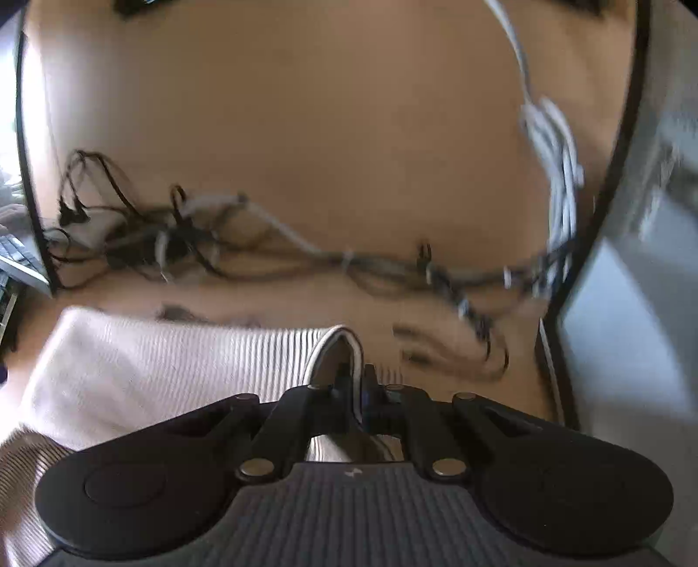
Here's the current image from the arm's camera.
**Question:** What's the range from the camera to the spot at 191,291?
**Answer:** 28.8 centimeters.

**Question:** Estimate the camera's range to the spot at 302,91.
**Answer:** 22.1 centimeters.

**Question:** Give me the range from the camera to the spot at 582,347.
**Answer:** 17.1 centimeters.

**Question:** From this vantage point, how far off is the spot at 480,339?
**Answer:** 26.0 centimeters.

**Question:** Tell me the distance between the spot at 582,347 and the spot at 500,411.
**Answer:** 14.6 centimeters.

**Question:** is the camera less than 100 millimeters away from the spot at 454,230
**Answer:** Nope.

